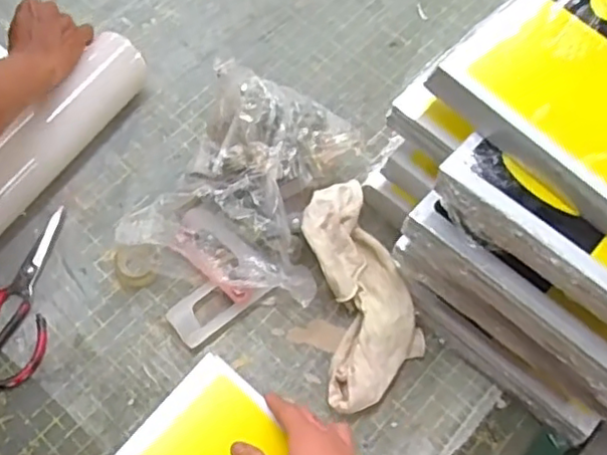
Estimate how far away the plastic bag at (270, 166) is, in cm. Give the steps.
Edges: (293, 88), (189, 281)
Actual span: about 23.5 cm
Span in the image = sqrt((293 - 189)^2 + (281 - 88)^2) = 219 px
Focal length: about 650 px
Distance from the camera = focal length * actual span / span in the image = 650 * 23.5 / 219 = 69.7 cm
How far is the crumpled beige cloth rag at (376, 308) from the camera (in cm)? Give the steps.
Edges: (339, 182), (375, 405)
Actual span: about 23.3 cm
Span in the image = sqrt((375 - 339)^2 + (405 - 182)^2) = 226 px
Distance from the camera = focal length * actual span / span in the image = 650 * 23.3 / 226 = 67.0 cm
